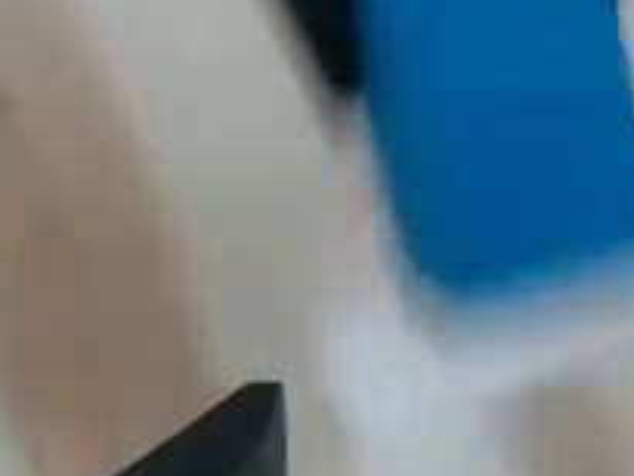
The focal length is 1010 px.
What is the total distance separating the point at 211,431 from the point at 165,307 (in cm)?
11.0

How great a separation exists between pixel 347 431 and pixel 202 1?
0.100m

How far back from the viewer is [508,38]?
12.2 centimetres

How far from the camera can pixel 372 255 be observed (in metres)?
0.213

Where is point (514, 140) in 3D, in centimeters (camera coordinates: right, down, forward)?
(2.4, -1.2, 12.1)

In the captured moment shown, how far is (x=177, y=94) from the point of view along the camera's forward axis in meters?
0.217

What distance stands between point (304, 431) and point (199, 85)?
0.078 m

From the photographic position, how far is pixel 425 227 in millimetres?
123

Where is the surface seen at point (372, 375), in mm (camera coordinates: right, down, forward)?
(12, 28, 203)

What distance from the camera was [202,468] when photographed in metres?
0.082

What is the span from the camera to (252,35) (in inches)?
8.90

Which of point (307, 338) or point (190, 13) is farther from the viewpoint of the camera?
point (190, 13)

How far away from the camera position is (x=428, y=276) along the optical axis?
0.123 metres

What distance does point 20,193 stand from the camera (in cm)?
20.1

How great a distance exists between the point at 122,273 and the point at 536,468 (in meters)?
0.093

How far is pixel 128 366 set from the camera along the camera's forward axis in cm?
19.3

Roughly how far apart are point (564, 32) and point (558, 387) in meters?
0.108

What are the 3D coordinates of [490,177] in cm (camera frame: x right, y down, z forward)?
(2.1, -0.7, 12.1)

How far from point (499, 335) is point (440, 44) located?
0.343 feet
